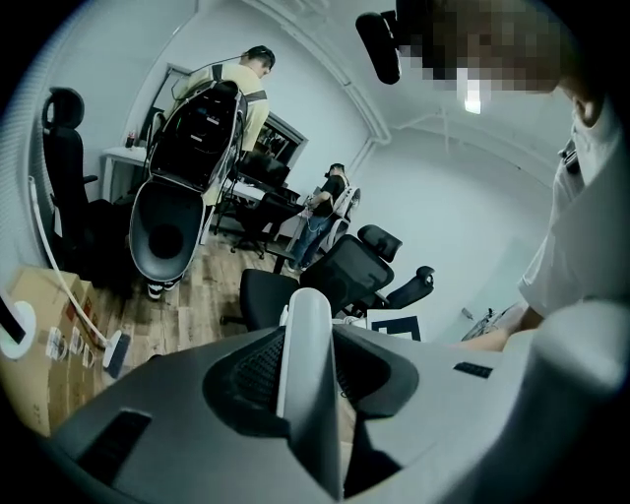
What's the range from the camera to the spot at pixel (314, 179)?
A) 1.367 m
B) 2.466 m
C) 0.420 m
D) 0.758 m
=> B
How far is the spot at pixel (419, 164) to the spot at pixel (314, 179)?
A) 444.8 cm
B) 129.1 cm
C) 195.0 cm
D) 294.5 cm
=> C
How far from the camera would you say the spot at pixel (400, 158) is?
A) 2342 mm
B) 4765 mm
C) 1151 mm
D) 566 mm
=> A
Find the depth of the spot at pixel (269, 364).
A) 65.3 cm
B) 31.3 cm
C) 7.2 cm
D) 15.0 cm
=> C
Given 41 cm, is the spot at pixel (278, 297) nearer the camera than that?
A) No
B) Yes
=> A
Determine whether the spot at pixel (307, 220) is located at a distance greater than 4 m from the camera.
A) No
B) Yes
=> A
